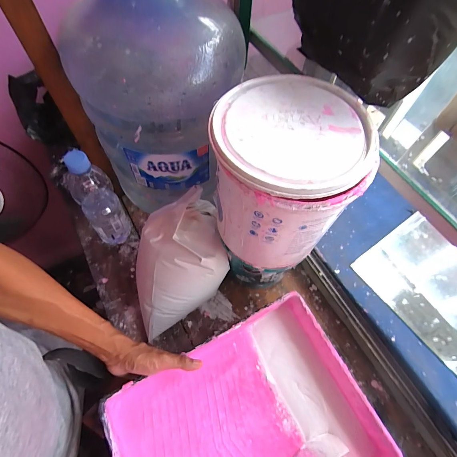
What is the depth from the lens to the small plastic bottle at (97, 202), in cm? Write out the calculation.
Edge pixels: (66, 152), (125, 240)
Real span parallel to the image plane ≈ 19.9 cm
Span in the image = sqrt((125 - 66)^2 + (240 - 152)^2) = 106 px
Focal length ≈ 280 px
Distance = focal length * real span / span in the image = 280 * 19.9 / 106 = 52.6 cm
